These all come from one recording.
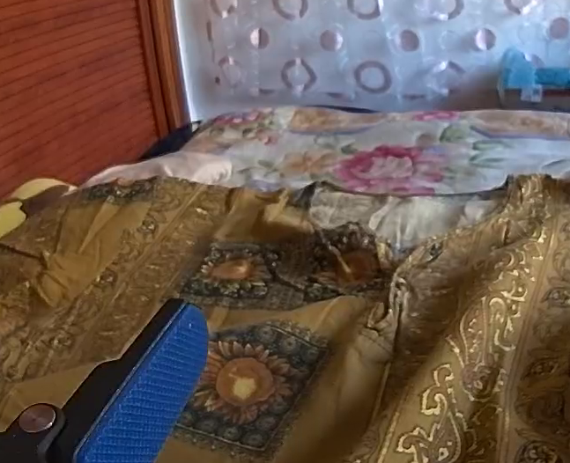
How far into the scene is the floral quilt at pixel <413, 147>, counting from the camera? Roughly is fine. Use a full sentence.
From the lens, the floral quilt at pixel <413, 147> is about 131 centimetres away.
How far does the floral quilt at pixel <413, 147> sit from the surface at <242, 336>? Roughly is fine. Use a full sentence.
The surface at <242, 336> and the floral quilt at pixel <413, 147> are 108 centimetres apart.
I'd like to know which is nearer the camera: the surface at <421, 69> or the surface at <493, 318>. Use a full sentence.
Between the surface at <421, 69> and the surface at <493, 318>, the one more in the foreground is the surface at <493, 318>.
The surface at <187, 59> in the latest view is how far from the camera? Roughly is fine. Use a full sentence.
The surface at <187, 59> in the latest view is at a depth of 242 centimetres.
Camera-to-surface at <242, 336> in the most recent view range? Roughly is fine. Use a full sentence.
The estimated depth of the surface at <242, 336> in the most recent view from the camera is 33 centimetres.
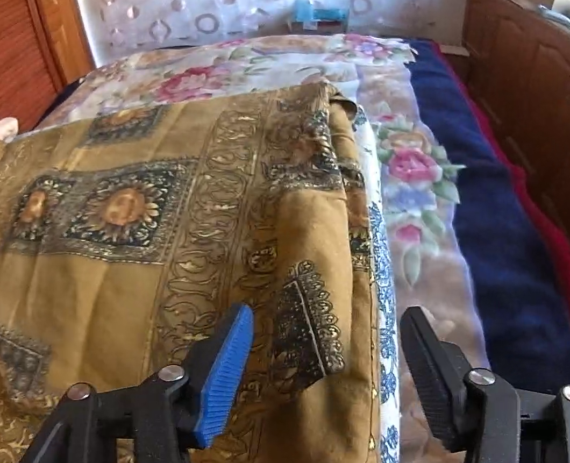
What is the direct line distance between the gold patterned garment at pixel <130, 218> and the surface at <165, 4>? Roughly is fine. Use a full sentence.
From the gold patterned garment at pixel <130, 218> to the surface at <165, 4> it is 206 centimetres.
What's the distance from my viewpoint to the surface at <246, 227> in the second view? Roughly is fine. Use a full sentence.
The distance between the camera and the surface at <246, 227> in the second view comes out to 18 centimetres.
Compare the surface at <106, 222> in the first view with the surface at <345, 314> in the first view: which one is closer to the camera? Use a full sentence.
Between the surface at <106, 222> in the first view and the surface at <345, 314> in the first view, the one more in the foreground is the surface at <345, 314> in the first view.
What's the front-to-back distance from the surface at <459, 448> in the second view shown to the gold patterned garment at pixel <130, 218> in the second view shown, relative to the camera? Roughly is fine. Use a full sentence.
The extra depth of the gold patterned garment at pixel <130, 218> in the second view shown over the surface at <459, 448> in the second view shown is 15 centimetres.
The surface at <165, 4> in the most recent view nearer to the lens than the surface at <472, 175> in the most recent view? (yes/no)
No.
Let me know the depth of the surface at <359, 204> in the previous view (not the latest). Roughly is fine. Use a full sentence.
The estimated depth of the surface at <359, 204> in the previous view (not the latest) from the camera is 49 centimetres.
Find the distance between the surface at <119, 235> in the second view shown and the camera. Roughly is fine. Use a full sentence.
Relative to the camera, the surface at <119, 235> in the second view shown sits at a depth of 20 centimetres.
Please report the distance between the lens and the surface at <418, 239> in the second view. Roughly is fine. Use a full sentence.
In camera coordinates, the surface at <418, 239> in the second view has a depth of 50 centimetres.
